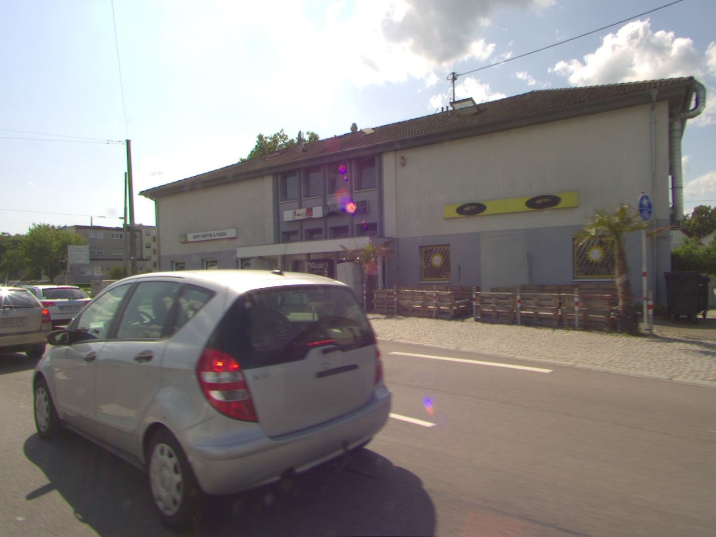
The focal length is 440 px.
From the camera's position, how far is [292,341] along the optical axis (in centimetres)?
437

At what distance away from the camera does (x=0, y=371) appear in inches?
309

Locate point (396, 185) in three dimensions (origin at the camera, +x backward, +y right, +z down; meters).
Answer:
(-18.96, 1.68, -3.42)

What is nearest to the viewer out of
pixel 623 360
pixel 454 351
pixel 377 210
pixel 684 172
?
pixel 623 360

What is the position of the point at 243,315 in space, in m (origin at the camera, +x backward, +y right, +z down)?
(-2.71, -0.69, 0.27)

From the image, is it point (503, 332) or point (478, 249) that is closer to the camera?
point (503, 332)

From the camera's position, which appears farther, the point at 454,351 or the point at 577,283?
the point at 577,283

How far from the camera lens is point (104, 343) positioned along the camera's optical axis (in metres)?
3.43

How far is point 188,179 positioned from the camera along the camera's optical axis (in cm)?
2842

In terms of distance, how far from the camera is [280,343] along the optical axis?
442cm

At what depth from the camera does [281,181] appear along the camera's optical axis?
903 inches

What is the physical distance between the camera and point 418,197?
18.4m

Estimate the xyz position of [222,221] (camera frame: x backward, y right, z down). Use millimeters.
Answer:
(-25490, -7666, -2545)

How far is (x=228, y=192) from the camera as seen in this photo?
82.7 ft

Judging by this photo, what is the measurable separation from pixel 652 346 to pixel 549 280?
7.23m

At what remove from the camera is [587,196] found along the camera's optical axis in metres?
14.8

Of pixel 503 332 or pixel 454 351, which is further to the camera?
pixel 503 332

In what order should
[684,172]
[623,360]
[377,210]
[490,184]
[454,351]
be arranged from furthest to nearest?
[377,210] > [490,184] > [684,172] > [454,351] > [623,360]

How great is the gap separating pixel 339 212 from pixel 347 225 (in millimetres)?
704

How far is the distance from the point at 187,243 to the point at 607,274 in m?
22.8

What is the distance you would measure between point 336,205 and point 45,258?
7215 cm

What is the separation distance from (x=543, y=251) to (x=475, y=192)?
11.2 ft

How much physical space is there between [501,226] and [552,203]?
6.52 feet
